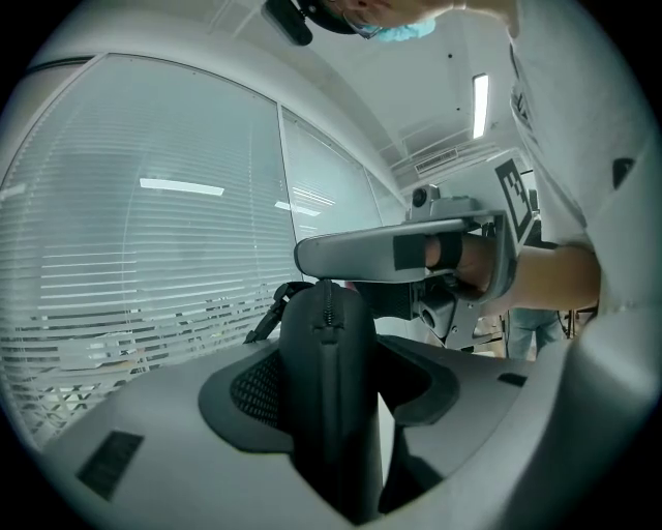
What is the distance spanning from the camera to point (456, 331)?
3.85 inches

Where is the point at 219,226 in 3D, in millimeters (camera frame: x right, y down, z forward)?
(-336, -110, 405)

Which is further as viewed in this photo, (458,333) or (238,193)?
(238,193)

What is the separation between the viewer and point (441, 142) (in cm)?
222.9

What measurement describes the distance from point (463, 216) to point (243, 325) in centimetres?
50.9

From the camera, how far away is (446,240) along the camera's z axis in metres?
0.08

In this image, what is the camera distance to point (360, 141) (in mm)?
1860

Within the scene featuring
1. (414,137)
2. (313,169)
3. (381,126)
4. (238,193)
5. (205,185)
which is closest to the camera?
(205,185)

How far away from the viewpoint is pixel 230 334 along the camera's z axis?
0.36 m

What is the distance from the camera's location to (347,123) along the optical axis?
1.67 metres

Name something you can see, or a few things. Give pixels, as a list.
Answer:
- case (332, 414)

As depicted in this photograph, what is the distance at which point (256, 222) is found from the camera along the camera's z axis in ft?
1.66

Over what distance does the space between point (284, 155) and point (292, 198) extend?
9.67 inches

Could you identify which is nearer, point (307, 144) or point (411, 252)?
point (411, 252)

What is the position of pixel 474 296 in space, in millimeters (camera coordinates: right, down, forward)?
(107, 25, 92)

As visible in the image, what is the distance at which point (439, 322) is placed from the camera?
10.2cm

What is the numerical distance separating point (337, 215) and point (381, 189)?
4.359 feet

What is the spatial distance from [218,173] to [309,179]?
19.12 inches
